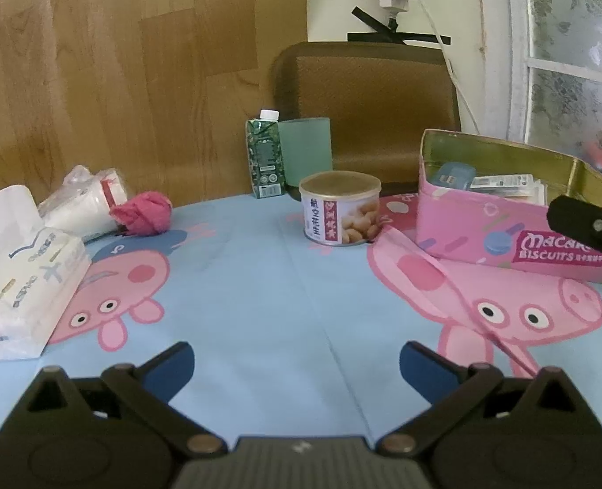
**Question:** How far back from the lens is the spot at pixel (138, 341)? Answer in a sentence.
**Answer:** It's 8.5 inches away.

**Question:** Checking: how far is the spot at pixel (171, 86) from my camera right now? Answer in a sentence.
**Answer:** The depth is 17.0 inches.

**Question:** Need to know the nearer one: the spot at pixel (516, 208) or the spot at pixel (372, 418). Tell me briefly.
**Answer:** The spot at pixel (372, 418), I think.

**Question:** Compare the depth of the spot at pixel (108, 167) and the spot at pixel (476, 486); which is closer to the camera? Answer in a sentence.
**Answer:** The spot at pixel (476, 486) is nearer.

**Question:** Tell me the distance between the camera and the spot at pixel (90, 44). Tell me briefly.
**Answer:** About 13.9 inches.

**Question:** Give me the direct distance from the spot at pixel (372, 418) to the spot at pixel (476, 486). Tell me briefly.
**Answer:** Around 5.2 inches, point to point.

